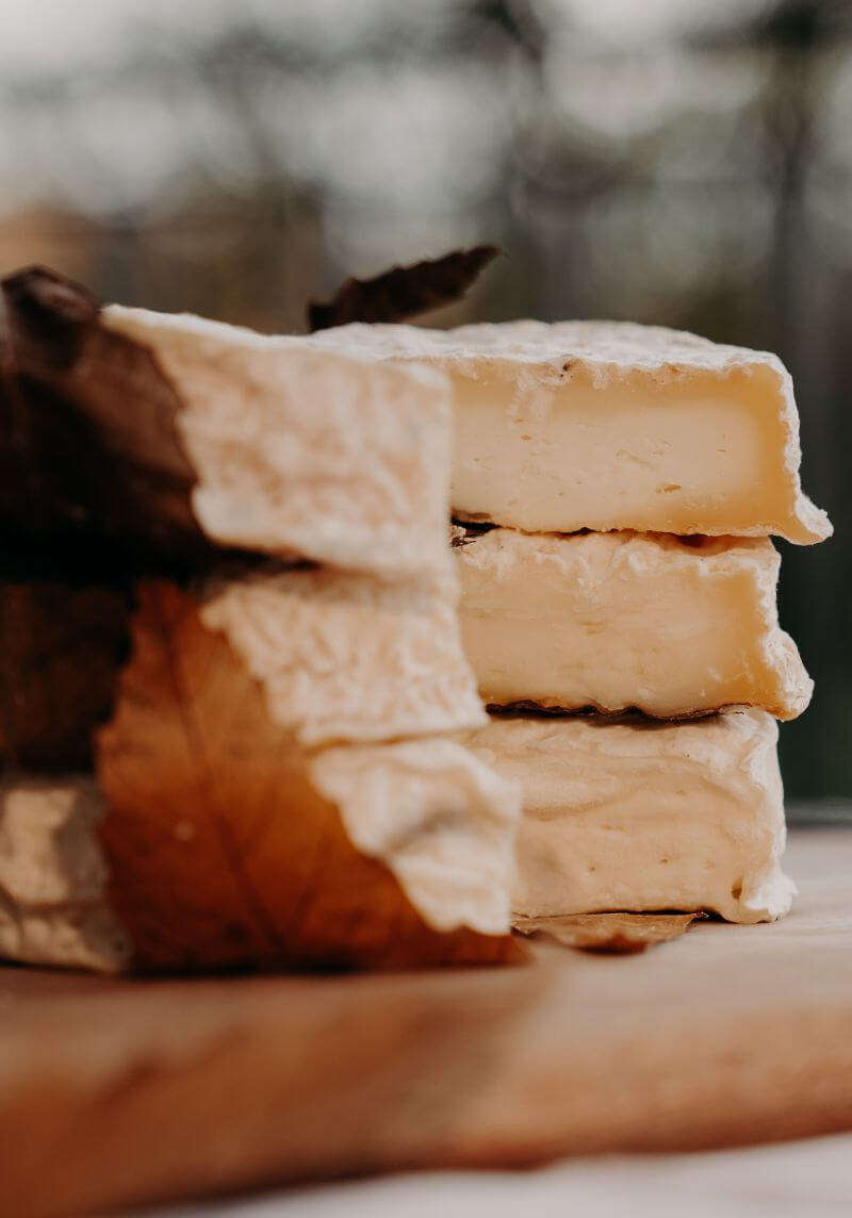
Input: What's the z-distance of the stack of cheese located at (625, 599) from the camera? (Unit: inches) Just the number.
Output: 11.4
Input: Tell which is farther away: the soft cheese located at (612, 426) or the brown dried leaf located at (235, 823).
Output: soft cheese
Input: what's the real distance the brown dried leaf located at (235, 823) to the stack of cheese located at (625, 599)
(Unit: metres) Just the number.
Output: 0.096
